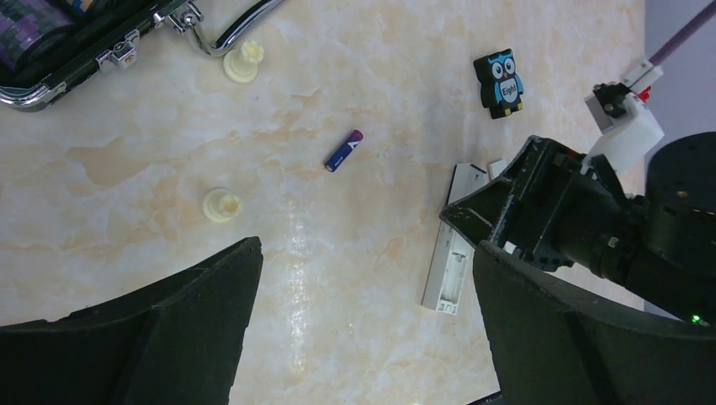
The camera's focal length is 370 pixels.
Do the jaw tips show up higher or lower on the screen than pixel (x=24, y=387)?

higher

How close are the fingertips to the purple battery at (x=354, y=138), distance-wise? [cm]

17.8

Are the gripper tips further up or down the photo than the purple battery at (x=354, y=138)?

down

